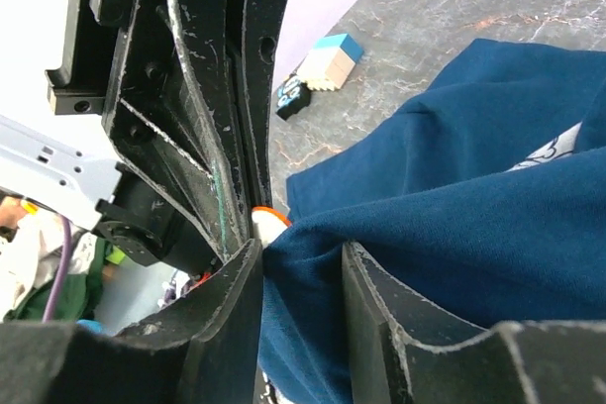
Operator: If I wanted my jaws lined up with the garment located at (581, 237), how far would I slide sideways? Roughly is fine. Spell it out.
Robot: Ten centimetres right
